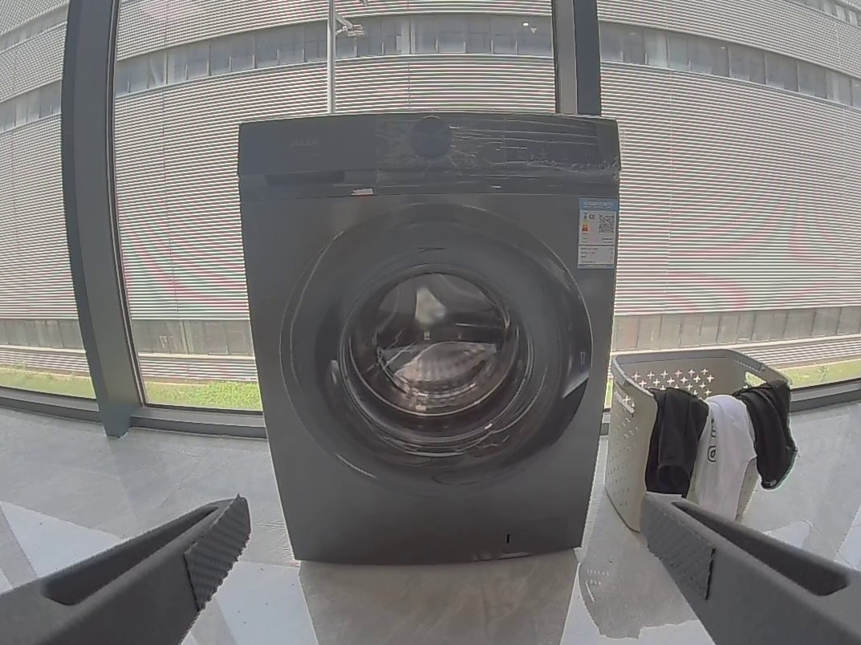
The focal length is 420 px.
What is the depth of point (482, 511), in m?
0.727
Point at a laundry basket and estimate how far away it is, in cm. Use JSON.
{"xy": [712, 369], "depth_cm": 95.6}
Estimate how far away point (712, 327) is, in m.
1.214
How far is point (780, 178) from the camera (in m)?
1.112
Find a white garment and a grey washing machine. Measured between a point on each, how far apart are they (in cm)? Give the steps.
White garment: at (729, 455), depth ≈ 67.5 cm
Grey washing machine: at (429, 262), depth ≈ 63.2 cm
Difference across the image ≈ 68.1 cm
Depth difference = 67.5 − 63.2 = 4.3 cm
Straight-line distance = √(difference across the image² + depth difference²) = √(68.1² + 4.3²) = 68.2 cm
